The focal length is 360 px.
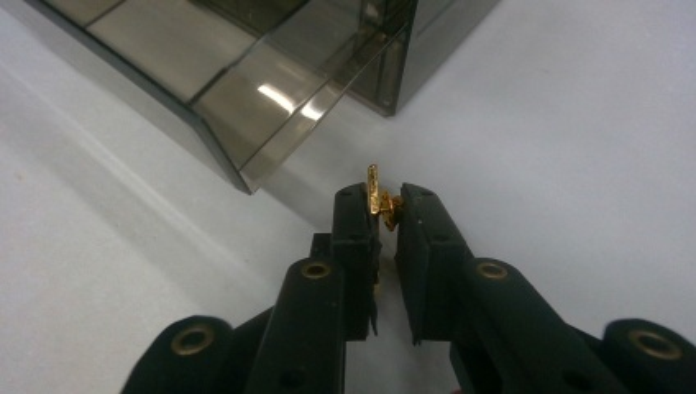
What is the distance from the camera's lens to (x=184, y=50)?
150 millimetres

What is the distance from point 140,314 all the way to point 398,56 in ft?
0.359

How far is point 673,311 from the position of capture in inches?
4.28

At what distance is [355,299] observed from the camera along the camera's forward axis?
0.078 m

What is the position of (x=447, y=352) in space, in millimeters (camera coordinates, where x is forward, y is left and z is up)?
(102, -29, -45)

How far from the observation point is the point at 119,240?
0.370 feet

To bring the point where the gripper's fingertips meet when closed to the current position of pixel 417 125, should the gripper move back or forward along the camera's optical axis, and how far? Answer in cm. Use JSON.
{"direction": "forward", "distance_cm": 2.4}

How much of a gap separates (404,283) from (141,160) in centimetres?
10.1

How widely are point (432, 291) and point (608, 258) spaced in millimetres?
79

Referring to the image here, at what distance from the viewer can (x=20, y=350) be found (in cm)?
9.8

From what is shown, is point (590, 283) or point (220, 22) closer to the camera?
point (590, 283)

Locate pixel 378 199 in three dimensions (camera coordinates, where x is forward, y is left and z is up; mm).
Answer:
(94, -8, -1)

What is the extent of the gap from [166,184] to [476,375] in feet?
0.359

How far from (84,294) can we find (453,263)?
4.17 inches

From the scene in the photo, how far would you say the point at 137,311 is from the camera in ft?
0.340

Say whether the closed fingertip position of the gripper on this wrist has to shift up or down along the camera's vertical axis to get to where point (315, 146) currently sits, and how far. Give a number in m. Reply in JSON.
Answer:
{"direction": "up", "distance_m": 0.025}

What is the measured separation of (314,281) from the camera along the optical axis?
67 millimetres

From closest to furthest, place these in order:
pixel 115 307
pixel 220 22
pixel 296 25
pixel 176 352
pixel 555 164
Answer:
pixel 176 352 < pixel 296 25 < pixel 115 307 < pixel 555 164 < pixel 220 22

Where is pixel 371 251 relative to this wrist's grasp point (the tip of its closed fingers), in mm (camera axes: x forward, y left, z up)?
(-35, 4, -5)

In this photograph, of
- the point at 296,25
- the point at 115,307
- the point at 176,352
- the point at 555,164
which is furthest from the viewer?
the point at 555,164

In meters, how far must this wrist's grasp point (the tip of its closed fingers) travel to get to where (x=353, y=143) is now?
0.033

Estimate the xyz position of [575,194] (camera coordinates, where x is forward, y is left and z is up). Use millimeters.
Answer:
(126, -81, 1)

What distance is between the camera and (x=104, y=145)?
12.8 cm

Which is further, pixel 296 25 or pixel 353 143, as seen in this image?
pixel 353 143

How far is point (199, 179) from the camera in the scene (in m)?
0.123

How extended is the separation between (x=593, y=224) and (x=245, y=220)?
0.117m

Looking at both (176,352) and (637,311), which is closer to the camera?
(176,352)
